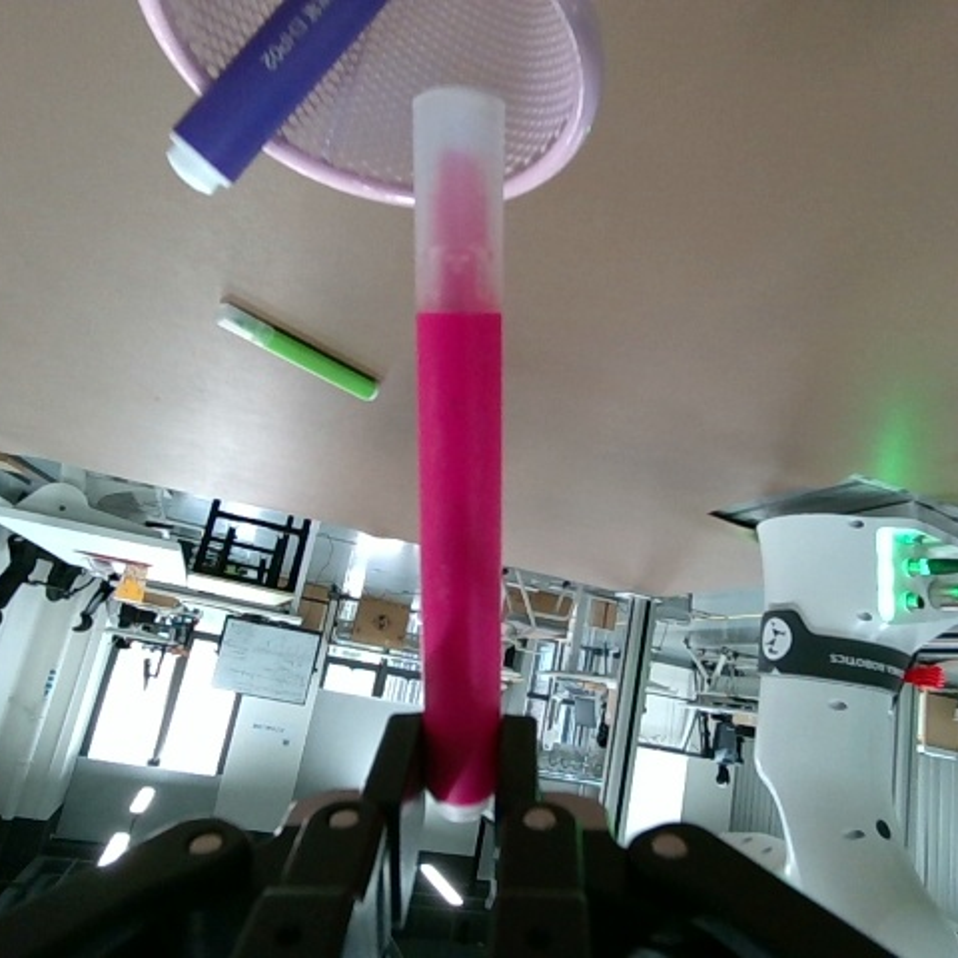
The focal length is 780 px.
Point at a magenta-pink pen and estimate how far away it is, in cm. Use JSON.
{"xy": [458, 118], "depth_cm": 12.1}
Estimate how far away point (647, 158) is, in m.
0.299
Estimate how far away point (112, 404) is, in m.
0.762
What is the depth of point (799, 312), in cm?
38.7
